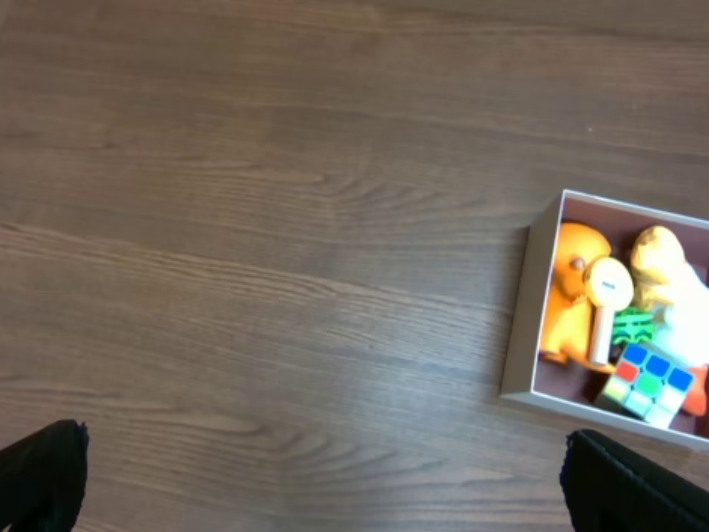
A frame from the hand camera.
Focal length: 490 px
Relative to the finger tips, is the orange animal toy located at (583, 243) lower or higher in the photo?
higher

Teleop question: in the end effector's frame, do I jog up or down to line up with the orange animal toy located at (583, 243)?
down

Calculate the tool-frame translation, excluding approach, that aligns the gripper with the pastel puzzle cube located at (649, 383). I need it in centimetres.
28.2 centimetres to the right; 20.3 centimetres down

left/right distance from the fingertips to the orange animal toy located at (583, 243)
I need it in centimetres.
24.4 centimetres to the right

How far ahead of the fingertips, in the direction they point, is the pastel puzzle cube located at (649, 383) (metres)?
around 0.270 metres

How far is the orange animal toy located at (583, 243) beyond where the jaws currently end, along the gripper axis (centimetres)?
around 36.1 centimetres

